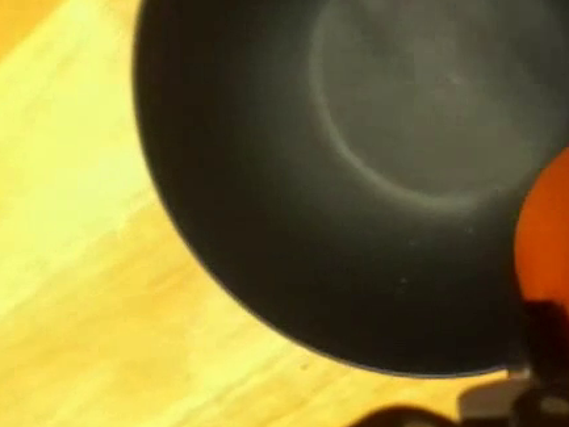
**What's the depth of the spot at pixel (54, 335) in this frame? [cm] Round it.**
46 cm

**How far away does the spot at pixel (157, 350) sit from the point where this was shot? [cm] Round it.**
44 cm

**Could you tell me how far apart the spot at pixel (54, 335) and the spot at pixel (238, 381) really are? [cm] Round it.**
9 cm

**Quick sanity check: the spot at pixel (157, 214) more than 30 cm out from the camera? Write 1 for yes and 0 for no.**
1

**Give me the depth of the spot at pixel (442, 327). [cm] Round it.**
33 cm

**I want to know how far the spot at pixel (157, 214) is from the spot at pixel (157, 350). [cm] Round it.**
7 cm

